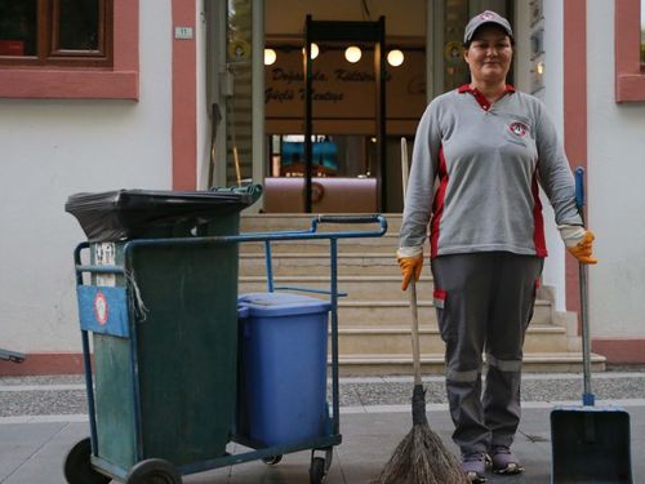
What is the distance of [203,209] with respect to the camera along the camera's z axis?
389 centimetres

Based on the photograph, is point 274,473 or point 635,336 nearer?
point 274,473

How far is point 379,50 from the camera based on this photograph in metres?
15.6

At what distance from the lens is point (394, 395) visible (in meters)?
6.60

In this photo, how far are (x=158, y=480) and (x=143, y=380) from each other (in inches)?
15.9

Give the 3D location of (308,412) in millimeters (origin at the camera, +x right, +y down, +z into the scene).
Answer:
(-61, 770, 4228)

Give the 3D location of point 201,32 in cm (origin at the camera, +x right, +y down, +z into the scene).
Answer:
(-111, -192, 859)

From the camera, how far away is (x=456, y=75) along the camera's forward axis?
455 inches

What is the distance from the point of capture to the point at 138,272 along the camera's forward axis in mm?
3725

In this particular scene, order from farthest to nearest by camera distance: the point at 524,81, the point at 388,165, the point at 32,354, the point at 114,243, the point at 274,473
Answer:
the point at 388,165, the point at 524,81, the point at 32,354, the point at 274,473, the point at 114,243

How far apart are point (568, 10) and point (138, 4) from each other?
12.3ft

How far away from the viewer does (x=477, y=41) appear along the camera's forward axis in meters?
4.37

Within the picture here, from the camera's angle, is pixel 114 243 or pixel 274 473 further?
pixel 274 473

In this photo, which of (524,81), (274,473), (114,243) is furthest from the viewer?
(524,81)

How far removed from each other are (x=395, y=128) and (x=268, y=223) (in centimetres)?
1017

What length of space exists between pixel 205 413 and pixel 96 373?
22.9 inches

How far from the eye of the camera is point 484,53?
436 centimetres

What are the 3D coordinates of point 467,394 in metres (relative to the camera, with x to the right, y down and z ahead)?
(0.67, 0.71, 4.32)

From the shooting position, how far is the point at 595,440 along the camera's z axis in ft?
13.3

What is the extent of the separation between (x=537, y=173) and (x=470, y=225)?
0.50m

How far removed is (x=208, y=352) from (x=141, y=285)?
439 millimetres

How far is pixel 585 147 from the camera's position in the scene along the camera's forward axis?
8163 millimetres
